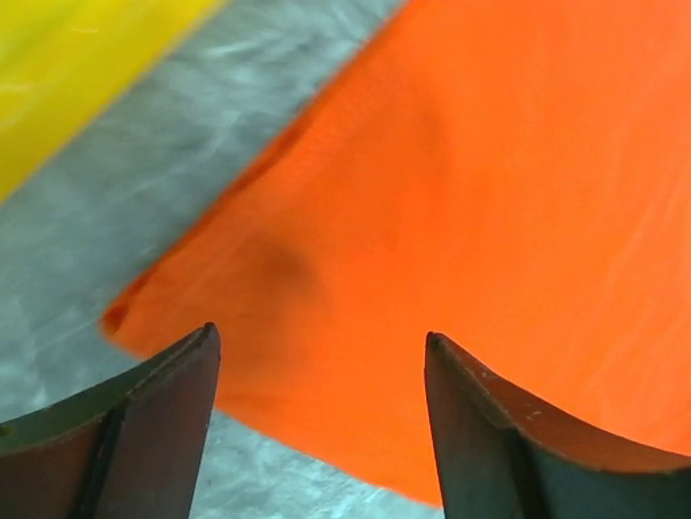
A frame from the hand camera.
How far into the scene is the point at [336, 515], counting from the camera? Measure in cm. Tell me briefly.

Relative to the camera, the point at [336, 515] sits at a depth of 31 cm.

How far into the scene is the point at [254, 450], counting from the camera? Measure in cm. Tell me briefly.

Relative to the camera, the point at [254, 450] sits at a depth of 25 cm.

How far into the scene is the point at [348, 150], counting from the camera? Measure in cm. Tell me briefly.

Relative to the camera, the point at [348, 150] sits at a depth of 21 cm.

How far into the scene is the point at [66, 83], counting from the camera? Measure in cm. Tell me briefly.

Relative to the camera, the point at [66, 83] sits at a depth of 15 cm.

How far into the scene is the point at [606, 325], counting from the camera? Measure in cm. Tell me briefly.

Relative to the camera, the point at [606, 325] sits at a depth of 36 cm.

How far into the scene is the point at [552, 6], counting from the camera? Measure in cm. Tell me briefly.

Relative to the camera, the point at [552, 6] sits at a depth of 23 cm.

Quick one: depth of the point at [600, 312]? Measure in cm. Tell me briefly.

The z-distance from the camera to the point at [600, 312] is 35 cm.

